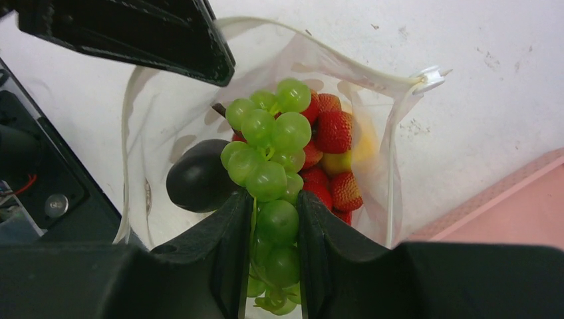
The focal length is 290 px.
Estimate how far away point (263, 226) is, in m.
0.123
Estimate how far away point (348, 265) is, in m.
0.043
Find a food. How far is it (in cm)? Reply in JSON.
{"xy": [345, 192], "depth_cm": 25.5}
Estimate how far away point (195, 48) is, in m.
0.138
